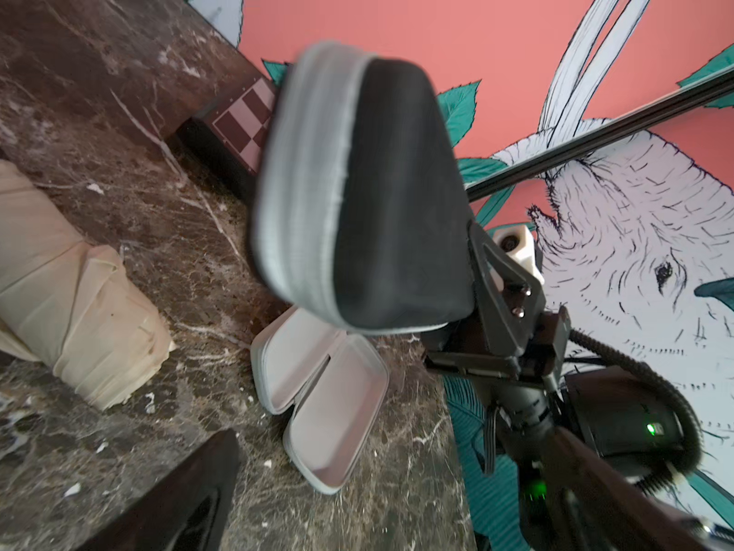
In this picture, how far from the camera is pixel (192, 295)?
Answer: 0.263 meters.
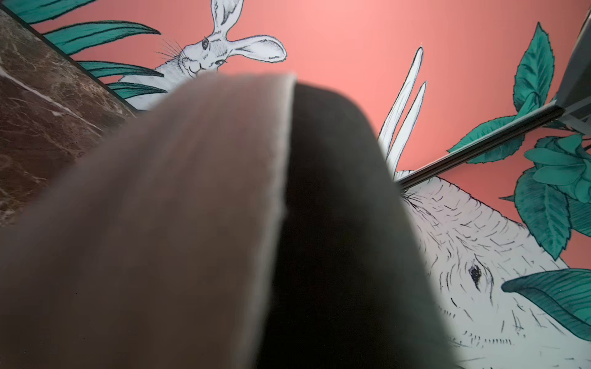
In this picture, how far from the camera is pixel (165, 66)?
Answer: 0.368 meters.
